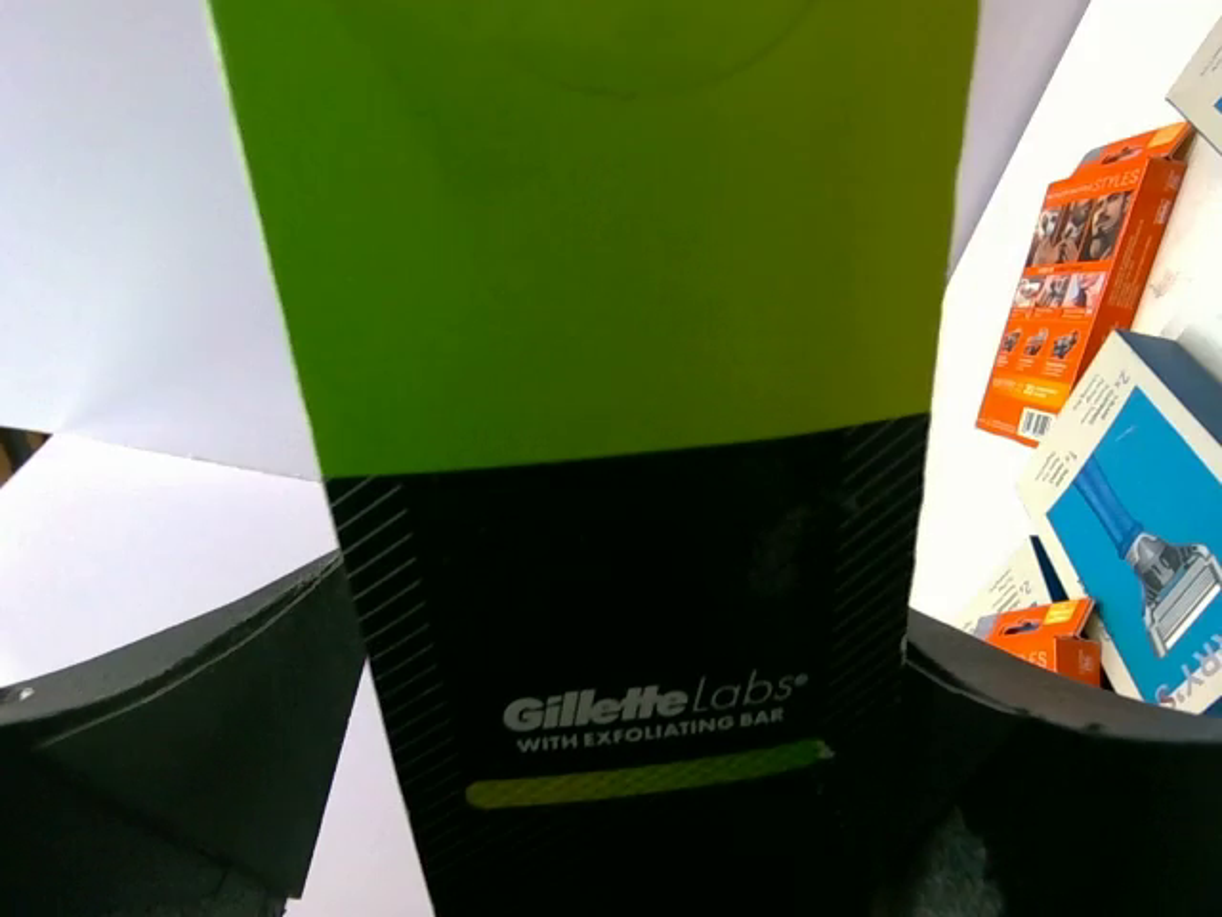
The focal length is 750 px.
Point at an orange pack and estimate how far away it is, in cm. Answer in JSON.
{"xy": [1100, 224], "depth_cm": 44.0}
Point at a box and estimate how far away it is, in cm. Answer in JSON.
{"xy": [1121, 486], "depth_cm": 37.1}
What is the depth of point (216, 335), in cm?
79.3
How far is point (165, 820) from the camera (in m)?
0.077
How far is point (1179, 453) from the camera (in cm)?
33.7
